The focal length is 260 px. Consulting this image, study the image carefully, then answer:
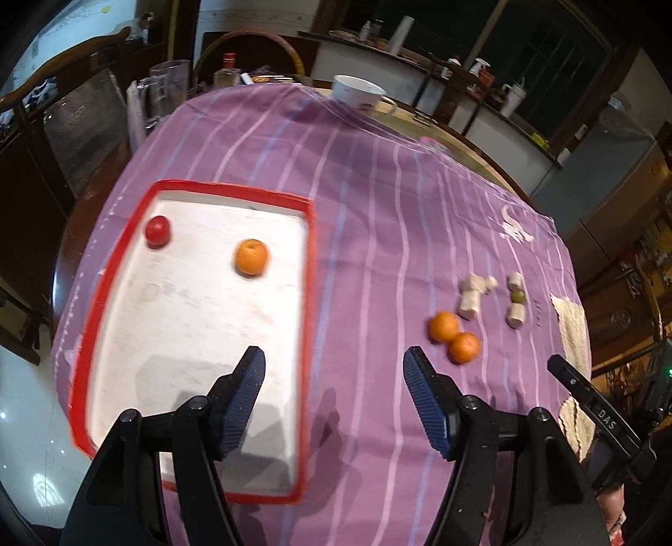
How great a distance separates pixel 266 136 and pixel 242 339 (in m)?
0.301

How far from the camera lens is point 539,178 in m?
1.327

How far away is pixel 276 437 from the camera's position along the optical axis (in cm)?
18.1

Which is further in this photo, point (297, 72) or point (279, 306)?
point (297, 72)

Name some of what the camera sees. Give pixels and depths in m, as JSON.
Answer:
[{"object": "tomato", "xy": [158, 230], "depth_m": 0.216}]

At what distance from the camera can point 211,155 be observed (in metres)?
0.289

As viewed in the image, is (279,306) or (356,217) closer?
(279,306)

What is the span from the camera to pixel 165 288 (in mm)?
214

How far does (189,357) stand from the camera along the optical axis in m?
0.192

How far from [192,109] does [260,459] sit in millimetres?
449

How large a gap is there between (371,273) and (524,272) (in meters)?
0.331

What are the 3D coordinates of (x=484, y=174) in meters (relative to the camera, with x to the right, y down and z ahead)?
(0.426, -0.309, 0.597)

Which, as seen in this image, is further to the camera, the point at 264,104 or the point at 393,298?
the point at 264,104

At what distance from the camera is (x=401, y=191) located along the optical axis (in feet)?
1.283

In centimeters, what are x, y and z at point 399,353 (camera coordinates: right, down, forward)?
(6.6, 7.3, 25.2)

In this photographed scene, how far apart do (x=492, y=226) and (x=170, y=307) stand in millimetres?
534

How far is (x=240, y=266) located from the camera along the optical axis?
0.232m

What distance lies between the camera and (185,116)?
27.7cm
